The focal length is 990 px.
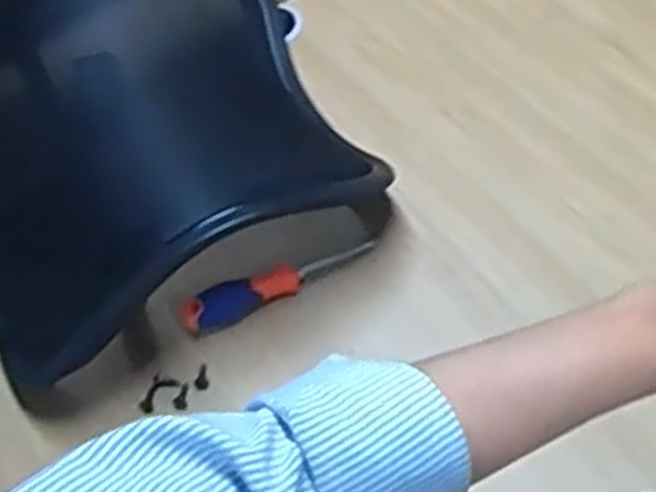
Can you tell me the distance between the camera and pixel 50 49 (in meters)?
1.078

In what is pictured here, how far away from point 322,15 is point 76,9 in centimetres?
27.3

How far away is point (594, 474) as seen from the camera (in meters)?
0.767

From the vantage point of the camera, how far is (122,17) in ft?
3.570

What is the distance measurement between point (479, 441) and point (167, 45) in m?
0.716

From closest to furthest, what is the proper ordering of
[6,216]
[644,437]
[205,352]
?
[644,437]
[205,352]
[6,216]

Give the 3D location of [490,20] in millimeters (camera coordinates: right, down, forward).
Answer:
(185, -257, 1114)

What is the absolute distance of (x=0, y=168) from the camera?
3.414 feet

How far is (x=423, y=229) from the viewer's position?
92.9 cm

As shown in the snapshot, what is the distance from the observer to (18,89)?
107.9 cm

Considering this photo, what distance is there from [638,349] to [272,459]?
174 millimetres

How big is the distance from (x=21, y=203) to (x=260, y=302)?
0.282 meters

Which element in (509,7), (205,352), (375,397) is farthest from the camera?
(509,7)

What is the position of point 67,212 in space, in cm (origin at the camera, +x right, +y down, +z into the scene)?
(-25.5, -3.3, 97.4)

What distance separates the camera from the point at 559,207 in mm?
955

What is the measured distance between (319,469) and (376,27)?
30.42 inches

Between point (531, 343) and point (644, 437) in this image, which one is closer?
point (531, 343)

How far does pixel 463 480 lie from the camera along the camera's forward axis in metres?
0.454

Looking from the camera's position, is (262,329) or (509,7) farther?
(509,7)

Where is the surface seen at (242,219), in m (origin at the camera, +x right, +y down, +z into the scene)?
(-0.070, -0.022, 0.810)

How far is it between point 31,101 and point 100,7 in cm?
12.7

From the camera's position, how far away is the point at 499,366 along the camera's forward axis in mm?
467
